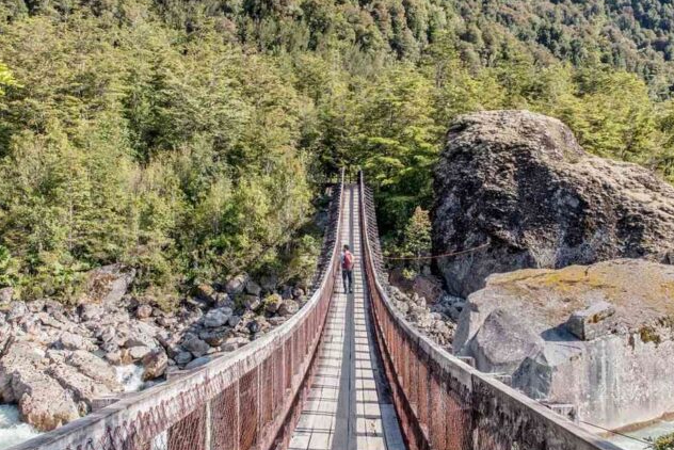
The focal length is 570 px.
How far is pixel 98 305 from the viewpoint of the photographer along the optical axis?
2159cm

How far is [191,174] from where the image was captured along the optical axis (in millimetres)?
29982

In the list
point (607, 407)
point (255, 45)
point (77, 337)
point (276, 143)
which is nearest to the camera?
point (607, 407)

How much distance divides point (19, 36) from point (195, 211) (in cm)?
1849

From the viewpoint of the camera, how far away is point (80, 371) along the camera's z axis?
46.4 ft

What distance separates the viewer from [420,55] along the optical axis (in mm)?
68689

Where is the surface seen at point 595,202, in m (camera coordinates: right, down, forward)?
(8.97, -0.80, 19.39)

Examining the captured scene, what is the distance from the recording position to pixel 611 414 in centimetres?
1015

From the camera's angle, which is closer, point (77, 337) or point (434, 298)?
point (77, 337)

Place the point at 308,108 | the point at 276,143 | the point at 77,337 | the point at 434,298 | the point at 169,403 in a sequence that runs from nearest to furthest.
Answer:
the point at 169,403 → the point at 77,337 → the point at 434,298 → the point at 276,143 → the point at 308,108

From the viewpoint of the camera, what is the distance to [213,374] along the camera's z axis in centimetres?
261

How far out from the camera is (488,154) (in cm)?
2245

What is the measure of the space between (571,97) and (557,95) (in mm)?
1927

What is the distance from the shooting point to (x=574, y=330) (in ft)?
35.0

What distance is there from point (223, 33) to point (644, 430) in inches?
2321

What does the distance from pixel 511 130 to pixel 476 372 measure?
2166 cm

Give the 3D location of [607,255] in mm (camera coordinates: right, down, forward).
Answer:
(8959, 1002, 18508)

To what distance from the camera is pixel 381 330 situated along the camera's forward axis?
1002 centimetres

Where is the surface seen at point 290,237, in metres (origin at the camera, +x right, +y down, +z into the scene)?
(-2.05, 0.55, 25.61)

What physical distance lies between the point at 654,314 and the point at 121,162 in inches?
943

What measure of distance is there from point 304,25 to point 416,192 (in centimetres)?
4653

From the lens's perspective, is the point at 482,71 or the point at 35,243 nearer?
the point at 35,243

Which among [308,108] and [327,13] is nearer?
[308,108]
